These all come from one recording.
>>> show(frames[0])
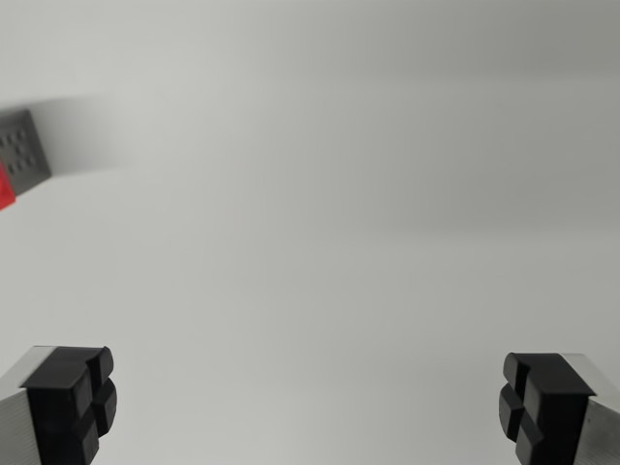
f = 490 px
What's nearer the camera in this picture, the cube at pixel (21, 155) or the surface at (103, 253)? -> I'd say the cube at pixel (21, 155).
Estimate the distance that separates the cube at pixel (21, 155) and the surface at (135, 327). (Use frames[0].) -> It's about 17.1 cm.
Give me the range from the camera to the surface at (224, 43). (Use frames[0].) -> Looks like 35.8 cm.
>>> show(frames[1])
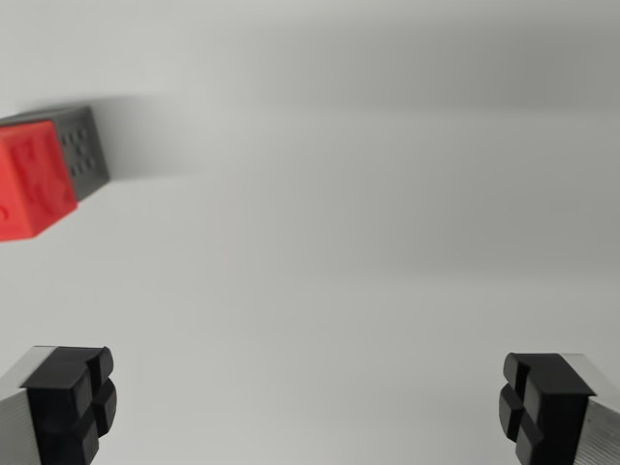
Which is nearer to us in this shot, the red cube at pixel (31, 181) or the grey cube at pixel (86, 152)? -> The red cube, I think.
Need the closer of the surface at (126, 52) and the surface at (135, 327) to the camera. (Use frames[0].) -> The surface at (126, 52), it seems.
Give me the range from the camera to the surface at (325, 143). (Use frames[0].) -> 38.3 cm or so.
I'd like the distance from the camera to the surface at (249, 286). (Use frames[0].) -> Roughly 42.8 cm from the viewpoint.
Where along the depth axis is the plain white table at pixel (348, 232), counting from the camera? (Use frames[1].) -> The depth is 37.1 cm.
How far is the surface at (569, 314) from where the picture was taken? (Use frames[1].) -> I'd estimate 39.3 cm.
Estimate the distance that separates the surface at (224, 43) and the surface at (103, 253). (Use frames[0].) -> approx 20.2 cm
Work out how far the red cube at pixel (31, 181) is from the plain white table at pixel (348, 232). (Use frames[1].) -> It's about 20.8 cm.
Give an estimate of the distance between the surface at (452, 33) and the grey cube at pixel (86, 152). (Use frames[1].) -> I get 25.5 cm.
